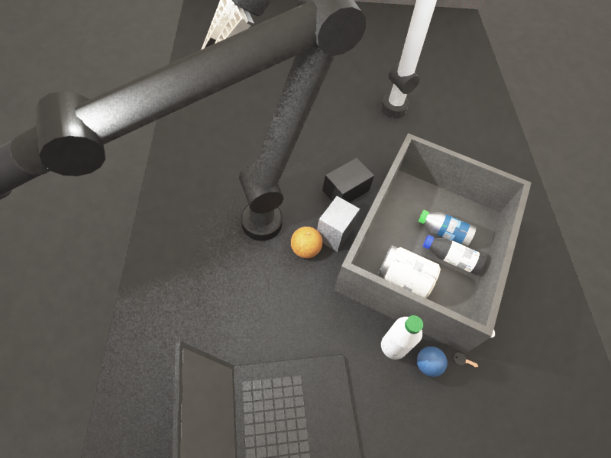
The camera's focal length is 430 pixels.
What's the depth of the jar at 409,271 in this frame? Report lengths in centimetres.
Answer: 88 cm or so.
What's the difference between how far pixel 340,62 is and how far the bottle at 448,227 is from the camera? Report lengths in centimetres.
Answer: It's 35 cm farther away.
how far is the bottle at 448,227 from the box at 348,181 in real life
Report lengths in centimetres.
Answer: approx 25 cm
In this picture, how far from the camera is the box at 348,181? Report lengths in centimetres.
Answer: Estimated at 100 cm.
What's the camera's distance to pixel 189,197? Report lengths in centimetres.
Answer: Roughly 102 cm from the viewpoint.
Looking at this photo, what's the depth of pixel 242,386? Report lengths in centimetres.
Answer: It's 80 cm away.
